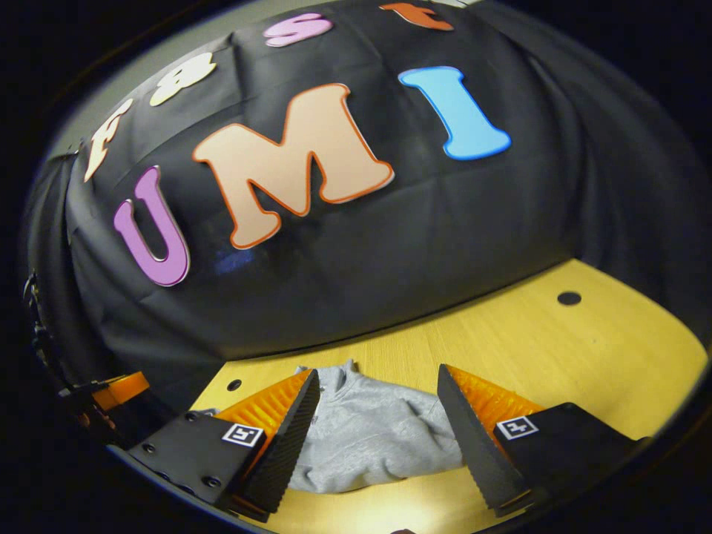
Q: Quick one: depth of point [302, 268]?
A: about 481 mm
Q: Quick one: depth of point [243, 361]?
A: about 632 mm
Q: Quick one: depth of point [435, 363]?
A: about 391 mm
Q: Quick one: depth of point [443, 295]?
A: about 474 mm
Q: Quick one: depth of point [266, 279]?
A: about 492 mm
